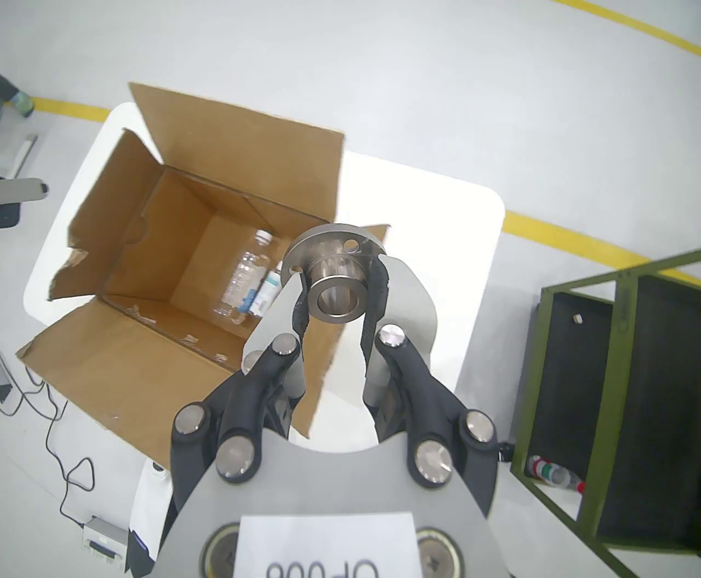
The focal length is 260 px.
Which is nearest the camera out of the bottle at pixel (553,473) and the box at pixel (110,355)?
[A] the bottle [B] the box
[B] the box
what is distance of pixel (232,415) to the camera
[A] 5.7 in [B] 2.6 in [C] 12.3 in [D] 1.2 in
[B] 2.6 in
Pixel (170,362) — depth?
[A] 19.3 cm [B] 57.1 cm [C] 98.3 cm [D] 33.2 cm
[D] 33.2 cm
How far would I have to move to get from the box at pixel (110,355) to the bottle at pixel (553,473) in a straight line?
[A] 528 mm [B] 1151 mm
[B] 1151 mm
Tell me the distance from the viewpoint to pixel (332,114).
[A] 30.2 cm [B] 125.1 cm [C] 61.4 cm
[B] 125.1 cm
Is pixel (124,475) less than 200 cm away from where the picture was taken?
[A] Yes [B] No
[A] Yes
